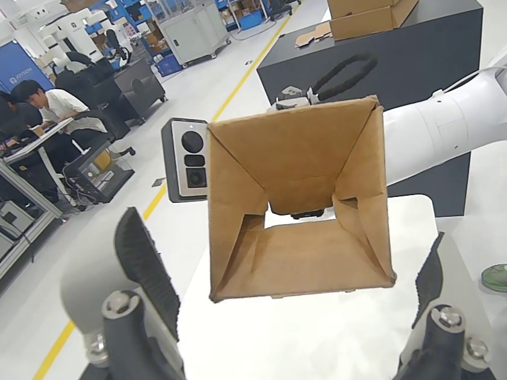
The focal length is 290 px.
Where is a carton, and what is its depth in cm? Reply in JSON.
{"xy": [321, 156], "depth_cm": 13.7}
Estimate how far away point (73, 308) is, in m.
0.077
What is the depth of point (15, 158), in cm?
236.1
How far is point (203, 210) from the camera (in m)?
2.148
